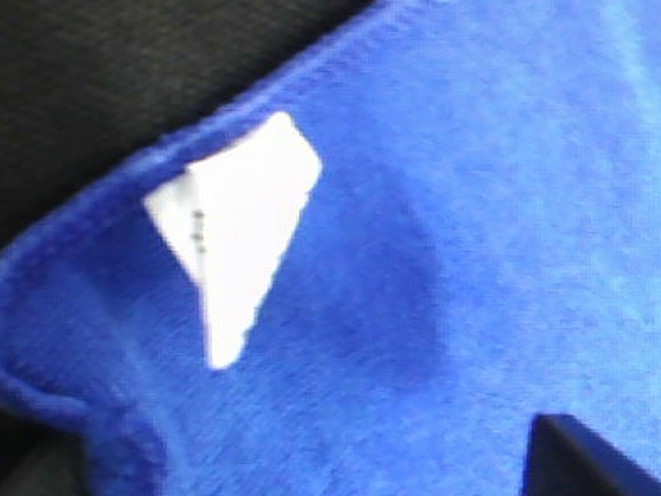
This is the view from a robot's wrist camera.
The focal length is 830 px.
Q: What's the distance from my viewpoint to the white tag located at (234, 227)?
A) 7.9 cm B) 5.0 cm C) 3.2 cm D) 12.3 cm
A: D) 12.3 cm
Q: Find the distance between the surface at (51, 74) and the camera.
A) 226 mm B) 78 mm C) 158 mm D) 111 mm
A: D) 111 mm
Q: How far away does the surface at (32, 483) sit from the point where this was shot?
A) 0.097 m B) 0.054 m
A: A) 0.097 m
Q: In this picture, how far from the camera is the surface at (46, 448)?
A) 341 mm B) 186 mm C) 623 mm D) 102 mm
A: D) 102 mm
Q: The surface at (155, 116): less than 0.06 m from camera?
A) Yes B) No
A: B) No
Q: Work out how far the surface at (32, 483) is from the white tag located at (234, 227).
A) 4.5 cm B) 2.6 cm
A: A) 4.5 cm
